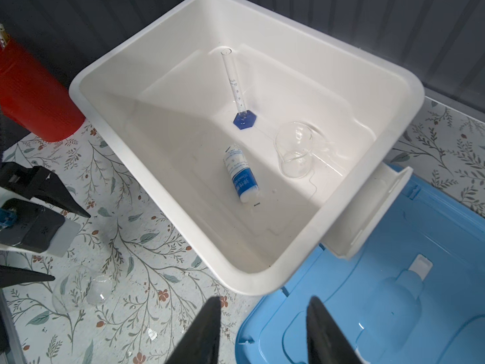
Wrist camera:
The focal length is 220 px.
Suppose the bottle located at 234,160 stays put and the blue lid is blown toward it. Would the blue lid drift to the right in the photo?
No.
Which is nearer the left edge of the frame, the blue lid or the bottle located at 234,160?
The bottle.
